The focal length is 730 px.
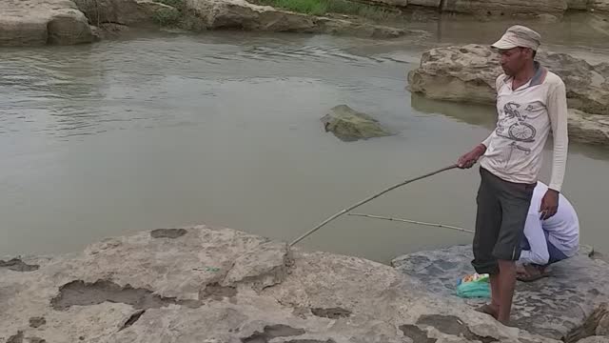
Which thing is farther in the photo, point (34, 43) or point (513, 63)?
point (34, 43)

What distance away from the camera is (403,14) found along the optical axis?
651 inches

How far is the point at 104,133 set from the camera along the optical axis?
6.58 m

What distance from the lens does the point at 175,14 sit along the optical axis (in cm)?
1295

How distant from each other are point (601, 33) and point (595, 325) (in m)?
13.3

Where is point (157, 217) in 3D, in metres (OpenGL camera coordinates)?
(-0.99, -0.31, -4.91)

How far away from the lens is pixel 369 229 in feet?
16.2

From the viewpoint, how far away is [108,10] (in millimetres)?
12414

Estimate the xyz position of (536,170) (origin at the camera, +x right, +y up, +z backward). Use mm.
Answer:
(992, 6, -3117)

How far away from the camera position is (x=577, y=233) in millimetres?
3893

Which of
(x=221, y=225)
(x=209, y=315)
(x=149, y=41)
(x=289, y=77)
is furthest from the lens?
(x=149, y=41)

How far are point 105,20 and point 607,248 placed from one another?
32.2 feet

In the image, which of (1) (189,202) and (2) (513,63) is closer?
(2) (513,63)

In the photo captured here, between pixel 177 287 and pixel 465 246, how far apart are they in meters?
2.13

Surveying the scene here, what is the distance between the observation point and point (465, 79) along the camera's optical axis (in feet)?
27.5

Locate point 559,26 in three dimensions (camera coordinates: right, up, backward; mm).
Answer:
(5686, 3242, -16266)

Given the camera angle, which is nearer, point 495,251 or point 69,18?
point 495,251

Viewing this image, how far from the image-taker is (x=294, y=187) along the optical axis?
552cm

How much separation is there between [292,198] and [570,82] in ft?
14.2

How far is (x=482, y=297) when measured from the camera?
3.80m

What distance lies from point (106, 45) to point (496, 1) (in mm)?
9936

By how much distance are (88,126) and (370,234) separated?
10.6 ft

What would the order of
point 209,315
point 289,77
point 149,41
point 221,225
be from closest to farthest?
point 209,315, point 221,225, point 289,77, point 149,41
